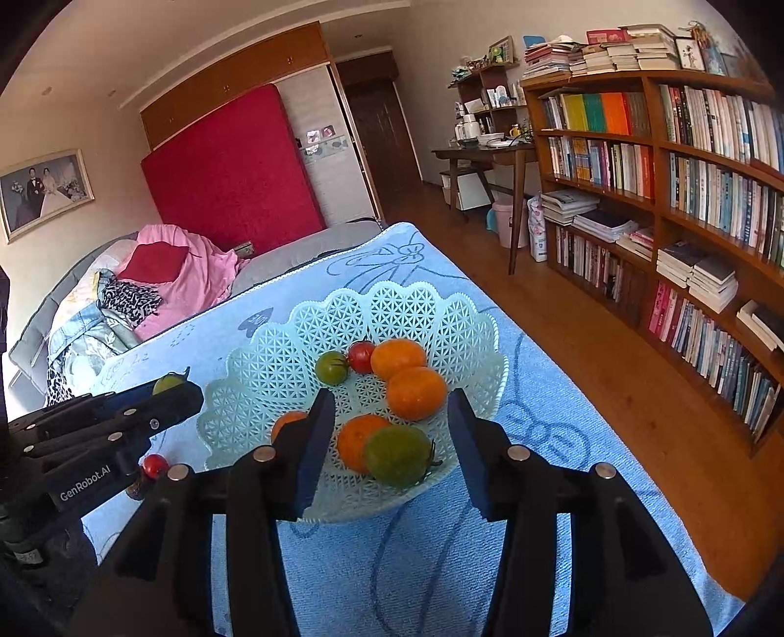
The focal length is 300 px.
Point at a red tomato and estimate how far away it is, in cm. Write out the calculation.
Location: (360, 350)
Edges: (358, 372), (362, 341)
Size in the image = √((362 − 358)² + (372 − 341)²) = 31 px
Physical size ≈ 2.7 cm
Depth = focal length × physical size / size in the image = 300 × 2.7 / 31 = 26.1 cm
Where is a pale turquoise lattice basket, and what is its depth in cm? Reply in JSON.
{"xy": [270, 379], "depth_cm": 24.6}
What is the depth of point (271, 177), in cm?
257.9
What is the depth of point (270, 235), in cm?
283.4
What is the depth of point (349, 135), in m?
2.860
